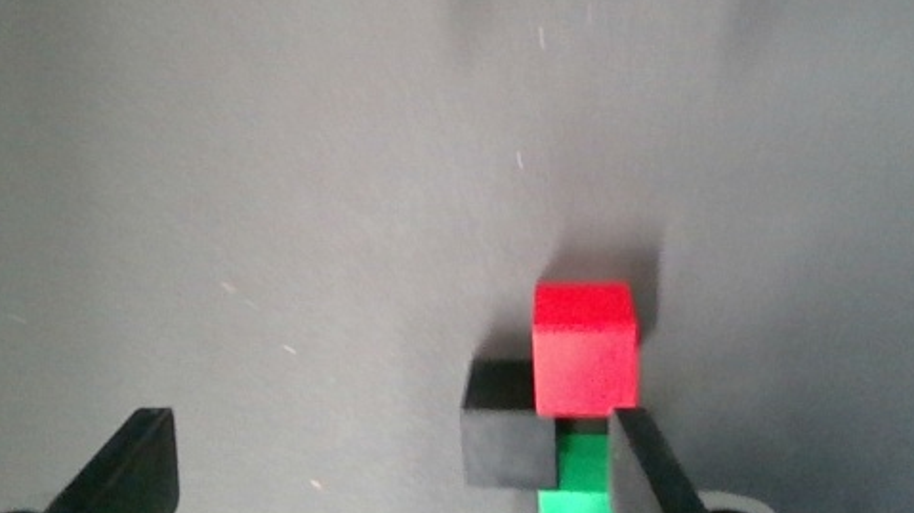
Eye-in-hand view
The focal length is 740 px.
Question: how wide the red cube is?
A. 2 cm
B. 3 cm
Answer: B. 3 cm

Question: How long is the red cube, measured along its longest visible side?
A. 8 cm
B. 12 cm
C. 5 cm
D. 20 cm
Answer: C. 5 cm

